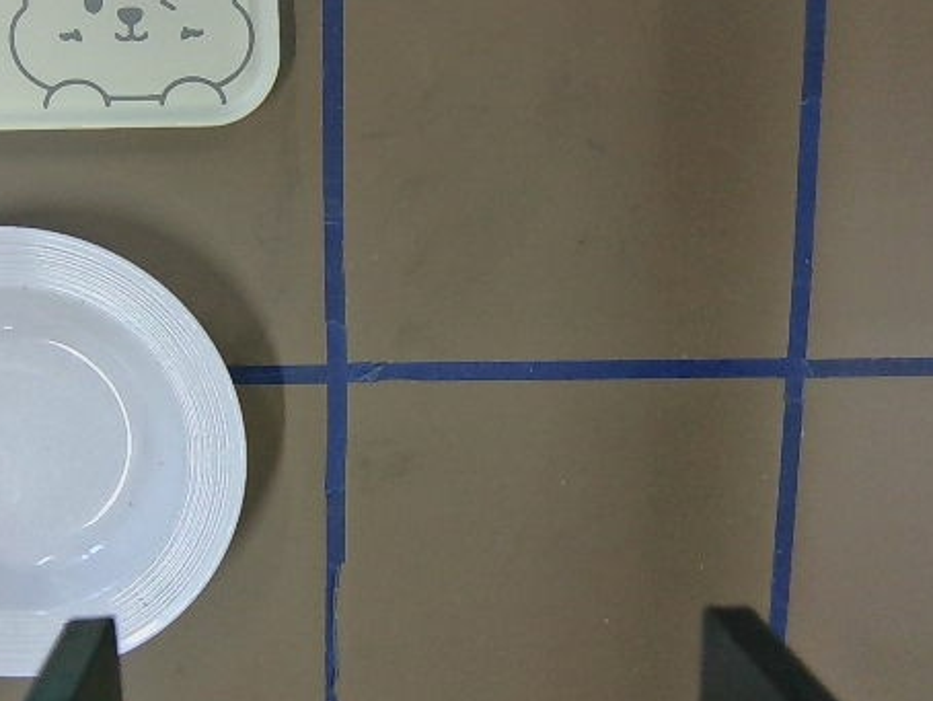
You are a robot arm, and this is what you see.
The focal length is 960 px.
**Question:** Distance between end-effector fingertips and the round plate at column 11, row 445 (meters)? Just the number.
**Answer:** 0.368

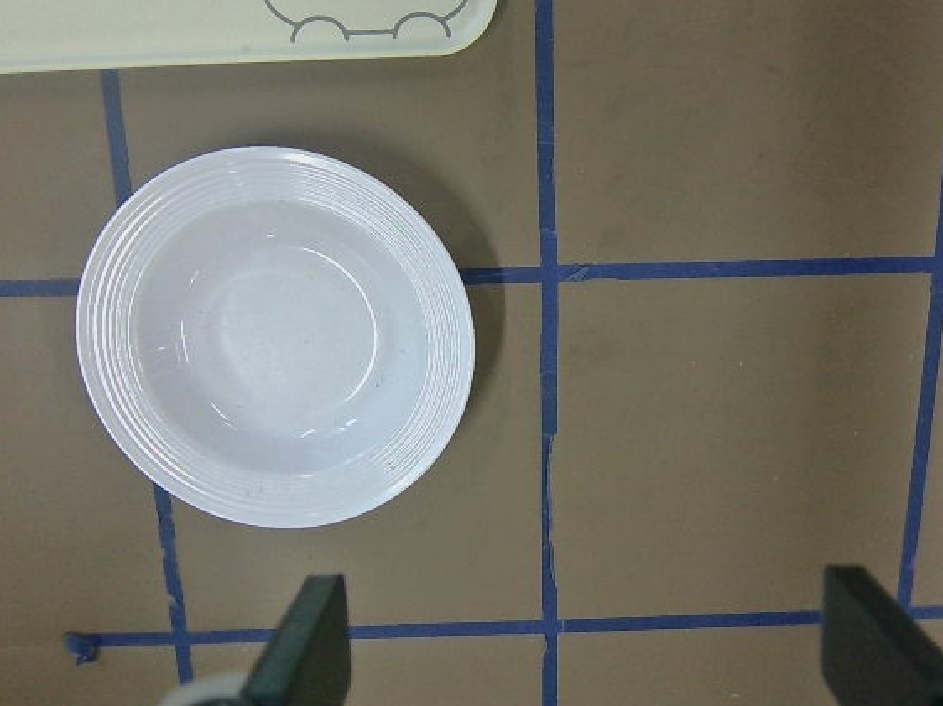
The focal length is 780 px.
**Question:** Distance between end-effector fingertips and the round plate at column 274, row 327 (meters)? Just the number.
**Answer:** 0.346

